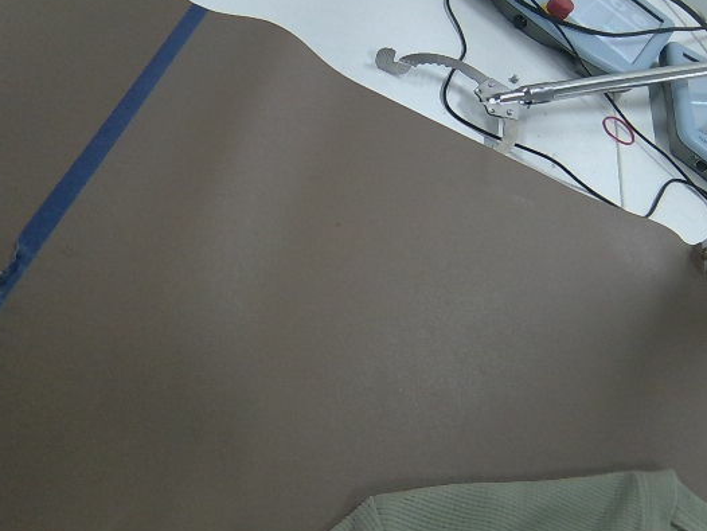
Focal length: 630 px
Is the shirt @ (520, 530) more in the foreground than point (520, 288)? yes
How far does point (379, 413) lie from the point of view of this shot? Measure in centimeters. 27.5 centimeters from the camera.
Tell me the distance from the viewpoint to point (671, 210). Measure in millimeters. Approximately 653 millimeters.
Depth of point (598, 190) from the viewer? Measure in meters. 0.623 meters or so.
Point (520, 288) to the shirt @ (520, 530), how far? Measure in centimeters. Approximately 13.2 centimeters.
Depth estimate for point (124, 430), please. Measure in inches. Around 9.1 inches.
